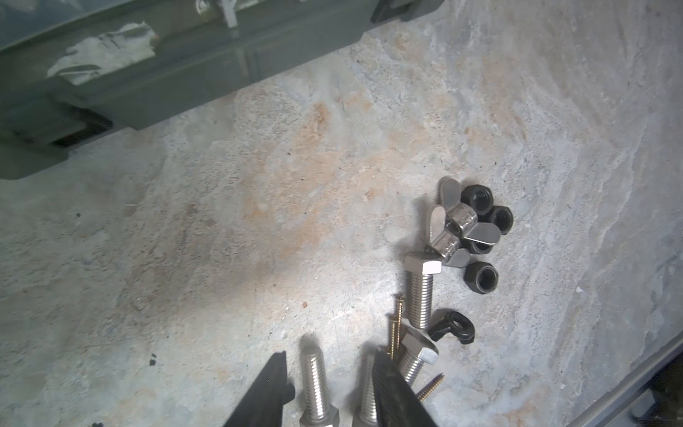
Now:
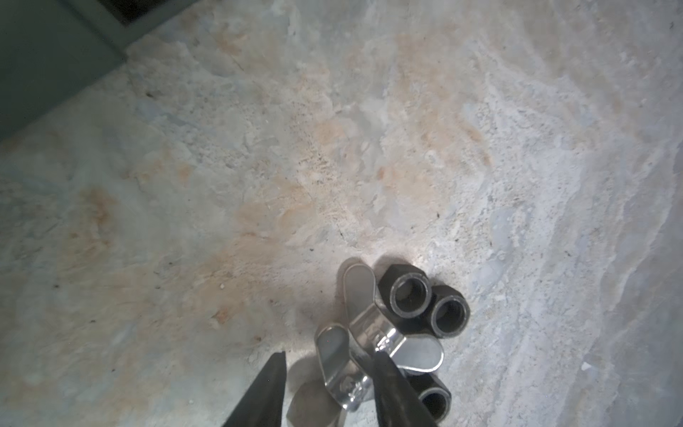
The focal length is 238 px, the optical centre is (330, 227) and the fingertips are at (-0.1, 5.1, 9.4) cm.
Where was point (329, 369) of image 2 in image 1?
[434, 231]
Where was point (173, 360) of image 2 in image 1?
[338, 216]
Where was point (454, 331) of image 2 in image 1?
[503, 230]
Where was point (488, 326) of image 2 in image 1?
[519, 243]
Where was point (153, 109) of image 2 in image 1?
[358, 69]
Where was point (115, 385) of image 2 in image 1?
[304, 223]
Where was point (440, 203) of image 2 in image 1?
[497, 156]
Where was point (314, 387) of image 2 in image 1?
[415, 253]
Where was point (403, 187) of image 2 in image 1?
[478, 141]
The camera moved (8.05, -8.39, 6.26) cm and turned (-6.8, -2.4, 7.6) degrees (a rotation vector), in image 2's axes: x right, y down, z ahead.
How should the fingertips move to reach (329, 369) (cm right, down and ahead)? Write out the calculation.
Same point in image 1: (434, 231)
Lens distortion: small
Without the rotation = (434, 231) rotated by (6.8, 2.4, -7.6) degrees = (445, 188)
Disparity in y = 188 - 369 = -181 px
Pixels from centre = 188 - 227 = -39 px
Depth = (focal length × move down - pixels from centre × move ahead) / disparity = (238 × (-8.39) - (-39) × 6.26) / (-181) = (-1996.82 - (-244.14)) / (-181) = -1752.68 / (-181) = 9.7 cm
Right of the camera ≈ 0.0 cm
Down from the camera ≈ 5.4 cm
Offset = (right, down, depth) - fingertips = (0.0, 5.4, 9.7) - (-0.1, 5.1, 9.4) = (0.1, 0.3, 0.3) cm
If I closed now, would that point be between the fingertips? yes
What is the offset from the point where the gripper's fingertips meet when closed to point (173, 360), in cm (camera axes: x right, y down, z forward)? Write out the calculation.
Same point in image 1: (338, 216)
Lens distortion: small
Without the rotation = (338, 216) rotated by (6.8, 2.4, -7.6) degrees = (345, 186)
Disparity in y = 186 - 360 = -174 px
Pixels from centre = 186 - 227 = -41 px
Depth = (focal length × move down - pixels from centre × move ahead) / disparity = (238 × (-8.39) - (-41) × 6.26) / (-174) = (-1996.82 - (-256.66)) / (-174) = -1740.16 / (-174) = 10.0 cm
Right of the camera ≈ -6.6 cm
Down from the camera ≈ 5.2 cm
Offset = (right, down, depth) - fingertips = (-6.6, 5.2, 10.0) - (-0.1, 5.1, 9.4) = (-6.5, 0.1, 0.6) cm
If I closed now, would that point be between the fingertips? no
